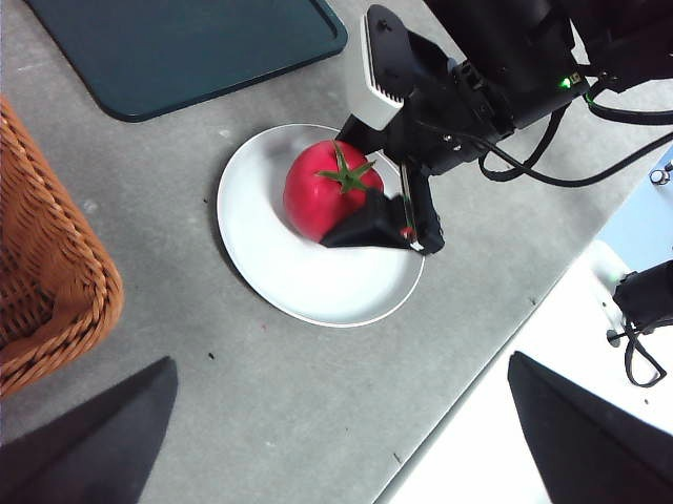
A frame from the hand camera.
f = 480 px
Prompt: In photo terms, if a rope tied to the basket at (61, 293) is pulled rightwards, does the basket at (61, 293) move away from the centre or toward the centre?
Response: Toward the centre.

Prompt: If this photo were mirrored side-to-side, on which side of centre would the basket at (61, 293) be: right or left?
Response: Right.

